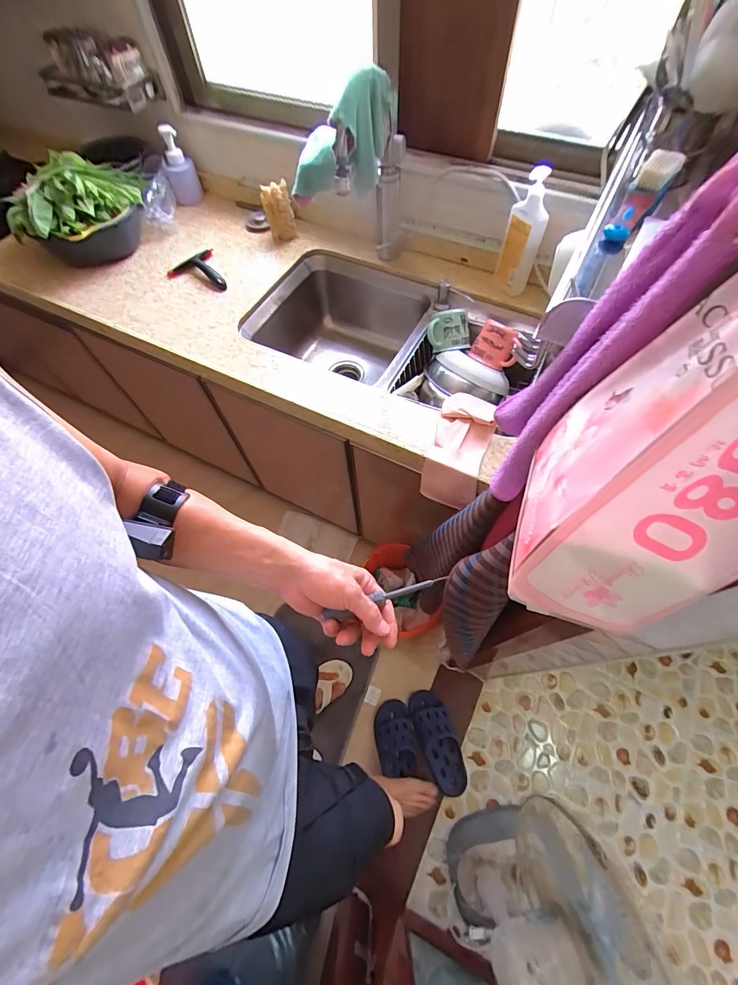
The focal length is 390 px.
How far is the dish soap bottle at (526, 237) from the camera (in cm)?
84.5
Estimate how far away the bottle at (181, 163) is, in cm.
112.8
